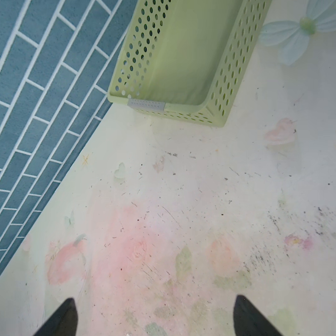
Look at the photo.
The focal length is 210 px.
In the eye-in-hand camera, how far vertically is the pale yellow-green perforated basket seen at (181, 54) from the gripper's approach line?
113 millimeters up in the wrist view.

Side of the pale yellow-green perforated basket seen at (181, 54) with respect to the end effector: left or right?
I'm going with right.

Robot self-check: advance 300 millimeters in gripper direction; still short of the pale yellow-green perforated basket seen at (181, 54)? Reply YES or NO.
YES

